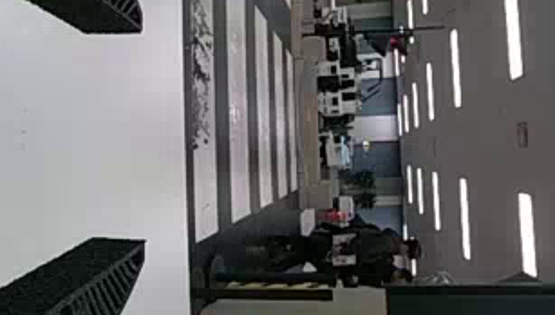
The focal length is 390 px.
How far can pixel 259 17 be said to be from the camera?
4.444m

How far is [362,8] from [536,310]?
424.44 inches

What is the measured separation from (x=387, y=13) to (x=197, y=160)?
9.761m

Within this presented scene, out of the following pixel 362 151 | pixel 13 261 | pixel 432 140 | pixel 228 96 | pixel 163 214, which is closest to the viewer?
pixel 13 261

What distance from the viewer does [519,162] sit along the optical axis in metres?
3.994

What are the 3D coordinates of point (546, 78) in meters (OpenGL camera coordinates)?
(2.344, 0.685, -3.296)

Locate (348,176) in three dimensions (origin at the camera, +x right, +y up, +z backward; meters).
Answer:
(2.198, -0.577, -12.255)

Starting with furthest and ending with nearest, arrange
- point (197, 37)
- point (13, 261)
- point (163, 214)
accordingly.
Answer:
point (197, 37), point (163, 214), point (13, 261)

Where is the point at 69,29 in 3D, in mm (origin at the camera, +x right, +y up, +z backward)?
(-259, 159, -484)

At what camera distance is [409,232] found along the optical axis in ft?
37.306

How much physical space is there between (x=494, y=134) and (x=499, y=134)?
0.624 ft

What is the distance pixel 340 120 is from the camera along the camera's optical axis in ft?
33.358

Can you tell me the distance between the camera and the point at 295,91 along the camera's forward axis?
6.759m

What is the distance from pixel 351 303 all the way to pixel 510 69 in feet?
9.797

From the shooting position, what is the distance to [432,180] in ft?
28.729

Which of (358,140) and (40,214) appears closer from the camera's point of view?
(40,214)

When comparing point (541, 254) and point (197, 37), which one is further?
point (541, 254)

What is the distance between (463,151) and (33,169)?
257.00 inches

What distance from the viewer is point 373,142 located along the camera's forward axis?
1185.4cm

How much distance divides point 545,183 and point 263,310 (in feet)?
8.911

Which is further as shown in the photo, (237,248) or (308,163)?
(308,163)

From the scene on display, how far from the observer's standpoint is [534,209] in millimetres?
3698

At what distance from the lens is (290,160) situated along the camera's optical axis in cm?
607.1
